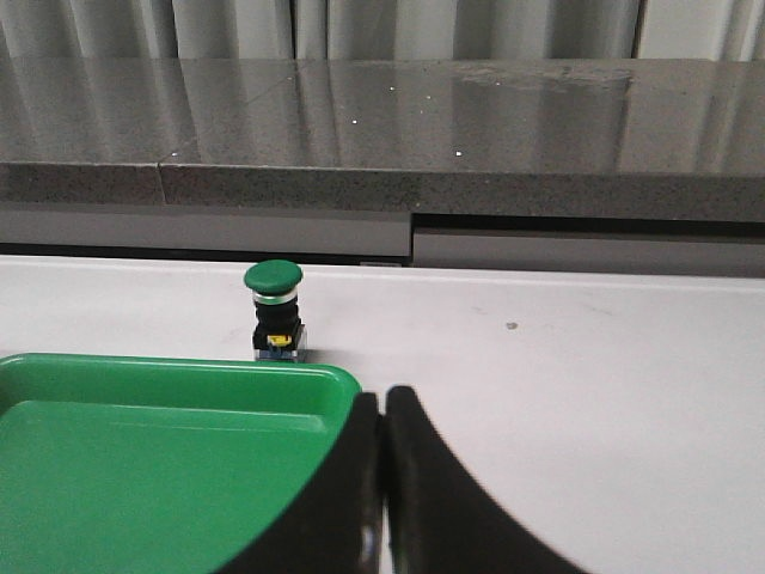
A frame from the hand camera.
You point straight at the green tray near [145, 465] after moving 5 inches left and 6 inches down.
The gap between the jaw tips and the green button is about 11 inches.
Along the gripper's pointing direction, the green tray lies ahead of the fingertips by 7 inches.
